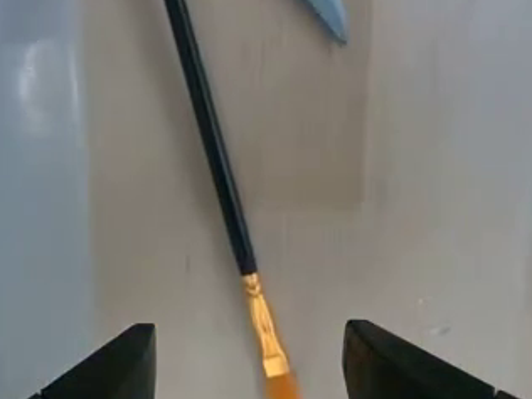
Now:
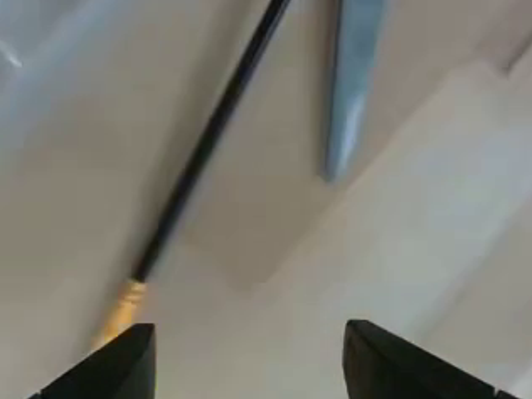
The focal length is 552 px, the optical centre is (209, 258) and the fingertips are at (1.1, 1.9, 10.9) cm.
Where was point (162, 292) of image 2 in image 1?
[279, 265]
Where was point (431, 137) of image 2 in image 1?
out of view
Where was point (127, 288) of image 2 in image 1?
[245, 284]
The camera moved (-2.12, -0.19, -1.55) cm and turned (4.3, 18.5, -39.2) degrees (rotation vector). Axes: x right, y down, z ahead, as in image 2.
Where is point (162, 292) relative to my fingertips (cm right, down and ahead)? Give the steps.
Match in image 1: (279, 265)
Lens distortion: small
Without the rotation = (279, 265) rotated by (-4.3, -18.5, 39.2) degrees = (78, 288)
Parallax in x = 78 − 162 = -84 px
Pixels from centre = 78 − 209 = -131 px
Depth = (focal length × move right − pixels from centre × move ahead) ÷ parallax = (552 × (-2.12) − (-131) × (-1.55)) ÷ (-84) = (-1170.24 − 203.05) ÷ (-84) = -1373.29 ÷ (-84) = 16.3 cm
Right of the camera = (x − centre x) × depth ÷ focal length = (162 − 209) × 16.3 ÷ 552 = -1.4 cm
Down from the camera = (y − centre y) × depth ÷ focal length = (292 − 258) × 16.3 ÷ 552 = 1.0 cm
Offset = (right, down, depth) − fingertips = (-1.4, 1.0, 16.3) − (1.1, 1.9, 10.9) = (-2.5, -0.9, 5.4) cm
Between the fingers? no
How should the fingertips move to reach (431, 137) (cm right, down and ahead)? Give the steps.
Match in image 1: out of view, so can't triangulate
Depth ≈ 16.5 cm
Right of the camera = (x − centre x) × depth ÷ focal length = (431 − 209) × 16.5 ÷ 552 = 6.6 cm
Down from the camera = (y − centre y) × depth ÷ focal length = (137 − 258) × 16.5 ÷ 552 = -3.6 cm
Offset = (right, down, depth) − fingertips = (6.6, -3.6, 16.5) − (1.1, 1.9, 10.9) = (5.5, -5.5, 5.6) cm
Between the fingers? no
